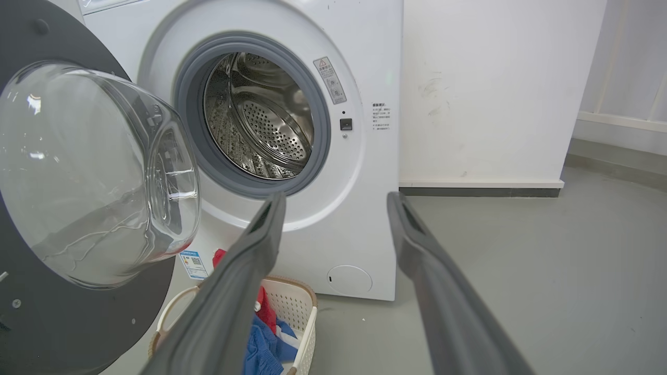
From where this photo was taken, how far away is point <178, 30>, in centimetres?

About 47.3 cm

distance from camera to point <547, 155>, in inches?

About 38.0 in

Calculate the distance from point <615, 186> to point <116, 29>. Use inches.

About 68.0 in

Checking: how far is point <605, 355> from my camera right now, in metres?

About 0.504 m

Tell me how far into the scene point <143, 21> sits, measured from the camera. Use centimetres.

About 46.2 cm

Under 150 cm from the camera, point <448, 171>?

Yes

